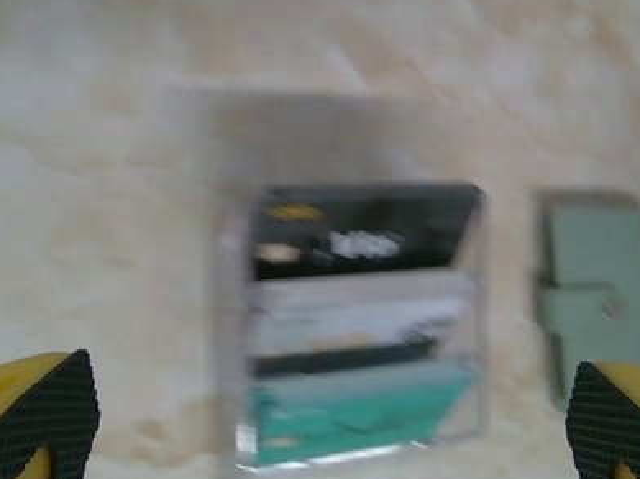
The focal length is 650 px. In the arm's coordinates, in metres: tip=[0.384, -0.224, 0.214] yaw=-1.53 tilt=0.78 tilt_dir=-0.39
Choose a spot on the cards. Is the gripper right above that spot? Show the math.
Cards: at (356, 330)
Where the gripper would land: (152, 337)
Gap right in the image ≈ 0.070 m
Gap up in the image ≈ 0.004 m
Image right, in the arm's axes = (cos(yaw), sin(yaw)) = (cos(-1.53), sin(-1.53)) = (0.041, -0.999)
Image up, in the arm's axes = (-sin(yaw), cos(yaw)) = (0.999, 0.041)
Move = gap right * image right + gap up * image up = 0.070 * (0.041, -0.999) + 0.004 * (0.999, 0.041) = (0.007, -0.070) m
Target = tip + move = (0.384, -0.224) + (0.007, -0.070) = (0.391, -0.294) m
Distance to move = sqrt(0.007^2 + (-0.070)^2) = 0.070 m
Lined up (within 0.02 m)? 0.070 >= 0.02, so no
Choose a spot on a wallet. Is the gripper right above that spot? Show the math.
Wallet: at (608, 289)
Where the gripper would land: (152, 337)
Gap right in the image ≈ 0.226 m
Gap up in the image ≈ 0.023 m
Image right, in the arm's axes = (cos(yaw), sin(yaw)) = (cos(-1.53), sin(-1.53)) = (0.041, -0.999)
Image up, in the arm's axes = (-sin(yaw), cos(yaw)) = (0.999, 0.041)
Move = gap right * image right + gap up * image up = 0.226 * (0.041, -0.999) + 0.023 * (0.999, 0.041) = (0.032, -0.225) m
Target = tip + move = (0.384, -0.224) + (0.032, -0.225) = (0.416, -0.449) m
Distance to move = sqrt(0.032^2 + (-0.225)^2) = 0.227 m
Lined up (within 0.02 m)? 0.227 >= 0.02, so no
